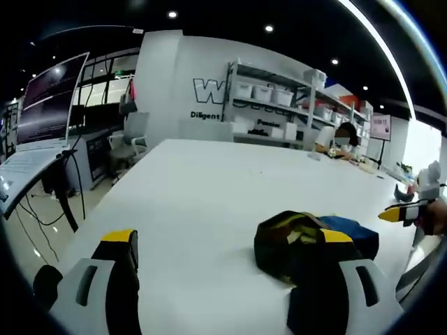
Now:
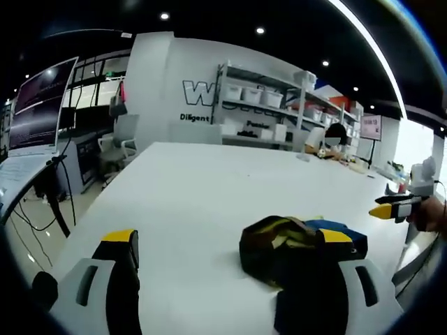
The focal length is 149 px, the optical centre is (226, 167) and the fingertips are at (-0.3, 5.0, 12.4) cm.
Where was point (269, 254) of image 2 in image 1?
[284, 250]
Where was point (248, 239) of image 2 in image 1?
[264, 234]
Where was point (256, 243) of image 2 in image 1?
[272, 238]
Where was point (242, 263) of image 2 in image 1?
[257, 259]
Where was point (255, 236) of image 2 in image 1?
[271, 231]
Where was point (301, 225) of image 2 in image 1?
[316, 221]
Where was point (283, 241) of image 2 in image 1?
[297, 236]
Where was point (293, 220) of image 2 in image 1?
[308, 215]
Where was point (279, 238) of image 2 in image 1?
[294, 233]
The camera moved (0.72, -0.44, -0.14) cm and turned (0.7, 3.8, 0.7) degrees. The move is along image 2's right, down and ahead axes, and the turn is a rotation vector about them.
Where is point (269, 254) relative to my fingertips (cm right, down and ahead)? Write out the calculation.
Match in image 1: (284, 250)
Lens distortion: too large to triangulate
Estimated depth ≈ 17.6 cm
Right of the camera ≈ 6.1 cm
Down from the camera ≈ 12.3 cm
Offset = (right, down, depth) − fingertips = (6.1, 12.3, 17.6) − (-0.3, 5.0, 12.4) = (6.4, 7.3, 5.2) cm
Is that point where the fingertips would close? no
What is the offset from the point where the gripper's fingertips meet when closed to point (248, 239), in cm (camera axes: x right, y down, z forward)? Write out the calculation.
Match in image 1: (264, 234)
Lens distortion: small
Without the rotation = (264, 234) rotated by (-0.7, -3.8, -0.7) degrees = (255, 235)
Disparity in x = 255 − 248 = 7 px, too small to triangulate
Estimated depth ≈ 19.6 cm
Right of the camera ≈ 3.2 cm
Down from the camera ≈ 10.5 cm
Offset = (right, down, depth) − fingertips = (3.2, 10.5, 19.6) − (-0.3, 5.0, 12.4) = (3.5, 5.5, 7.2) cm
Is that point where the fingertips would close? no
